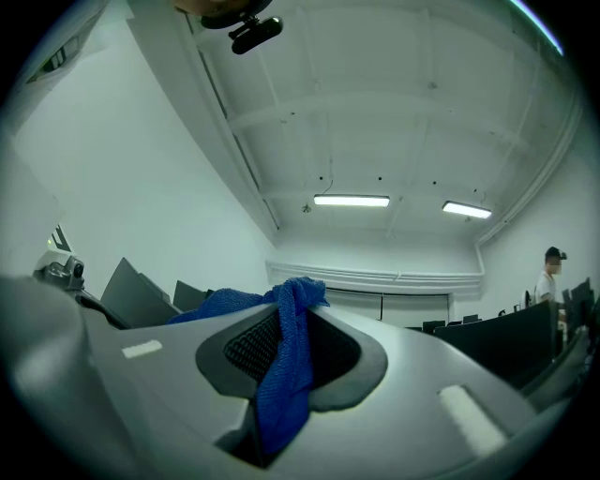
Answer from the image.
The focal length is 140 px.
distant one of the surface at column 240, row 264, the surface at column 361, row 255: The surface at column 361, row 255
real distance the surface at column 290, row 217 to the surface at column 231, row 230: 1.9 m
depth of the surface at column 388, row 149: 1.8 m
camera depth of the surface at column 231, row 230: 2.1 m
depth to the surface at column 279, row 194: 2.9 m
Distance (the surface at column 260, row 206, the surface at column 279, row 194): 0.6 m
the surface at column 260, row 206/the surface at column 290, row 217 closer to camera: The surface at column 260, row 206
Euclidean distance the surface at column 240, row 264 to the surface at column 388, row 149: 3.1 m
